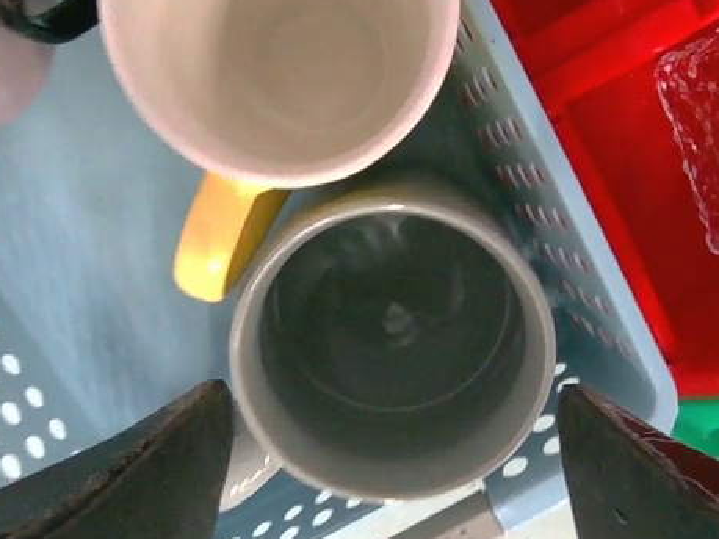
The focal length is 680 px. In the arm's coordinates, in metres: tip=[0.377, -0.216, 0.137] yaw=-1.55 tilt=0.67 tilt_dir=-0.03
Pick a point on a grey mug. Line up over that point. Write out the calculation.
Grey mug: pixel (392, 334)
Spot straight below the gripper: (383, 306)
Error right in the picture ≈ 0.004 m
Error up in the picture ≈ -0.011 m
Picture right, in the arm's axes = (cos(yaw), sin(yaw)) = (cos(-1.55), sin(-1.55)) = (0.021, -1.000)
Picture up, in the arm's axes = (-sin(yaw), cos(yaw)) = (1.000, 0.021)
Move = error right * picture right + error up * picture up = 0.004 * (0.021, -1.000) + (-0.011) * (1.000, 0.021) = (-0.011, -0.004) m
New position = tip + move = (0.377, -0.216) + (-0.011, -0.004) = (0.366, -0.220) m
Distance to move = sqrt((-0.011)^2 + (-0.004)^2) = 0.012 m
Lined up before the move (within 0.02 m)? 0.012 < 0.02, so yes
